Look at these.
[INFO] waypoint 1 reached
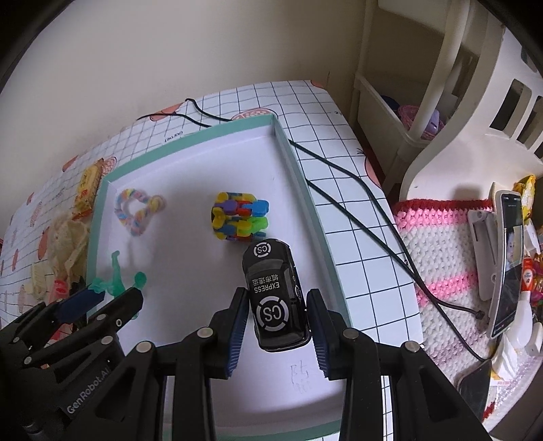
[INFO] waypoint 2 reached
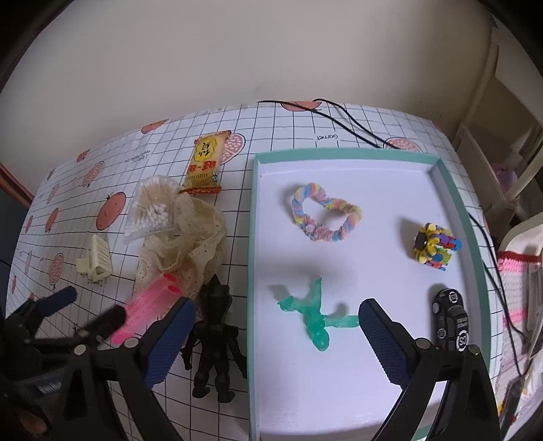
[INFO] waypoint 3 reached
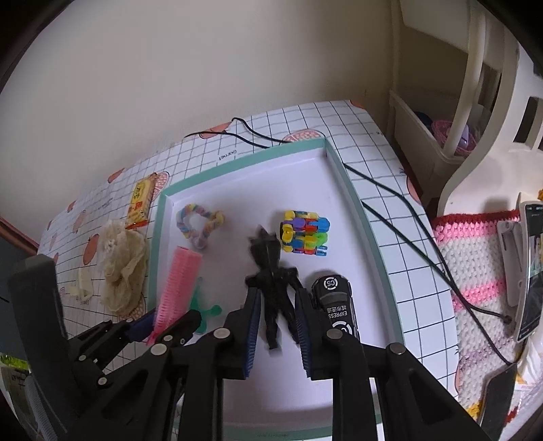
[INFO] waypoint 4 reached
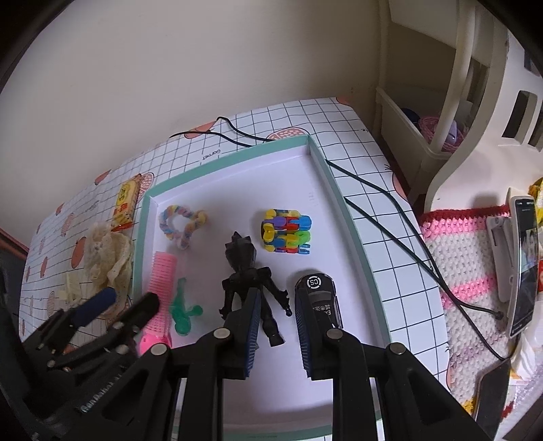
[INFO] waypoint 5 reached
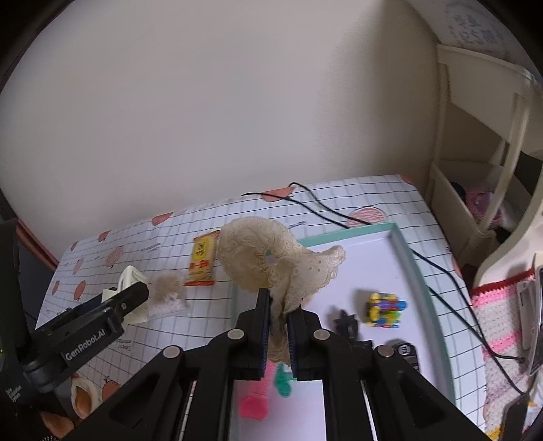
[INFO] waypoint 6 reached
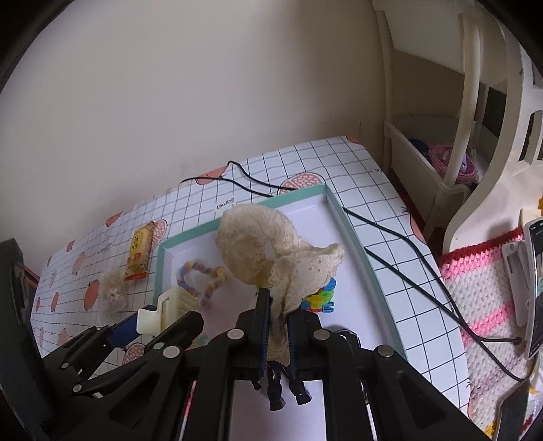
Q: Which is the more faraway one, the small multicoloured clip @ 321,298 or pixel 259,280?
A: small multicoloured clip @ 321,298
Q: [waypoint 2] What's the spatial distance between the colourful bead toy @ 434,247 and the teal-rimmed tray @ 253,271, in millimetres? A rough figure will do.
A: 160
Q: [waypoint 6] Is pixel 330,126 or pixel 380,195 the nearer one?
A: pixel 380,195
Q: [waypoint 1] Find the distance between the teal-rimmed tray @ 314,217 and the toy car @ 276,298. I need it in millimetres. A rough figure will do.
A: 75
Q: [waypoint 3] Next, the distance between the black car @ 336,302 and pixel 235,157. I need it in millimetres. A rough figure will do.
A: 247
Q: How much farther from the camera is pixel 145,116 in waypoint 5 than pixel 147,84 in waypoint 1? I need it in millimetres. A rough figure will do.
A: 61
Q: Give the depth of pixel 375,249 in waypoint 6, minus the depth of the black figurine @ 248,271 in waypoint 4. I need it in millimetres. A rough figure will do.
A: 35
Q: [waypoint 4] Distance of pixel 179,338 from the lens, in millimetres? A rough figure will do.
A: 181
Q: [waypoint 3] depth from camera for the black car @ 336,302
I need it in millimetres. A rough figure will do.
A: 150
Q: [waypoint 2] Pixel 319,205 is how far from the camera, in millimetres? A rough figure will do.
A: 205
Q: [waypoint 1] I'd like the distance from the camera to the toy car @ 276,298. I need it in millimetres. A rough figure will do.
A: 103
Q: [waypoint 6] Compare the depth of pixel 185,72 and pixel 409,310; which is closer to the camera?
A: pixel 409,310
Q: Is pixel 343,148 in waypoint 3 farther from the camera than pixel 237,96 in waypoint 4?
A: No
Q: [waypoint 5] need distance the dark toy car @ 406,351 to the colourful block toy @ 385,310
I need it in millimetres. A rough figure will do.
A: 53
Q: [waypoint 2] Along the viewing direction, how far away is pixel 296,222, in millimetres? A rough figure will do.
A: 188
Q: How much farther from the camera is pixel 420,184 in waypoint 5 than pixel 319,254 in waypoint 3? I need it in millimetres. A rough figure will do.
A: 223
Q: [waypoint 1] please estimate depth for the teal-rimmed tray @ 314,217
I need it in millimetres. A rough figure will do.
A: 155
